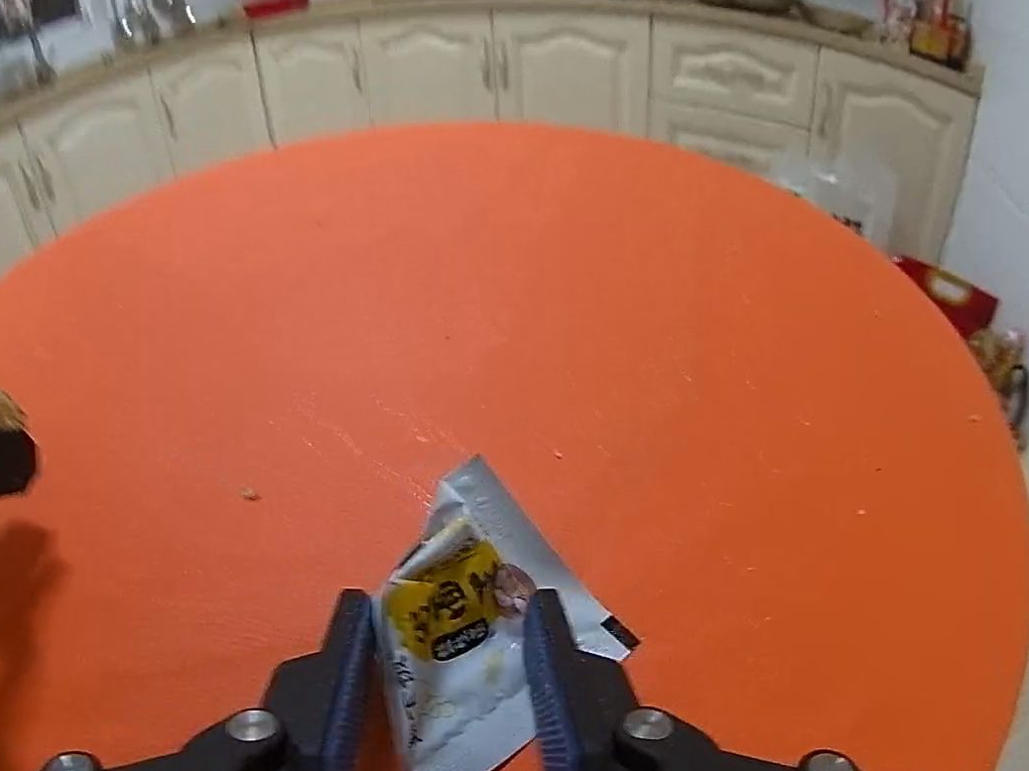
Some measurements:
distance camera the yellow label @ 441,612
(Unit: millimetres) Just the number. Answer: 123
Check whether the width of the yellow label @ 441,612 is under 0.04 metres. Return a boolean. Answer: true
